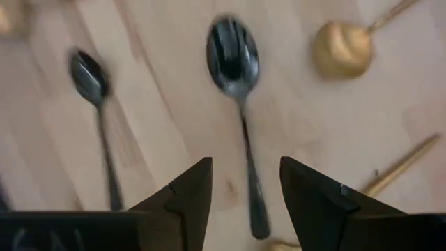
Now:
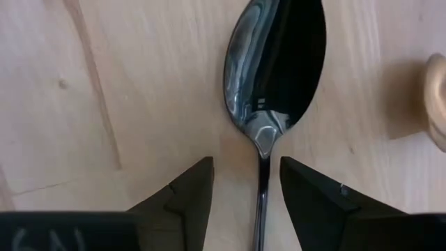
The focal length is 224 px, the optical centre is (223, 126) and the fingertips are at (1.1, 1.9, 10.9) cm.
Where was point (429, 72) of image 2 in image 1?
[330, 32]
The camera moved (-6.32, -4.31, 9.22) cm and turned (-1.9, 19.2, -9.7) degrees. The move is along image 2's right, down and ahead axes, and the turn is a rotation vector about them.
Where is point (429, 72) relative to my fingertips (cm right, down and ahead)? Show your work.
In image 1: (330, 32)
Lens distortion: small
With the camera's turn undone = (330, 32) rotated by (1.9, -19.2, 9.7) degrees = (262, 45)
Parallax in x = 262 - 429 = -167 px
Pixels from centre = 262 - 223 = 39 px
Depth = (focal length * move right - pixels from centre * move ahead) / parallax = (224 * (-6.32) - 39 * 9.22) / (-167) = (-1415.68 - 359.58) / (-167) = -1775.26 / (-167) = 10.6 cm
Right of the camera ~ 9.9 cm
Down from the camera ~ -2.6 cm
Offset = (right, down, depth) - fingertips = (9.9, -2.6, 10.6) - (1.1, 1.9, 10.9) = (8.8, -4.5, -0.3) cm
Between the fingers? no
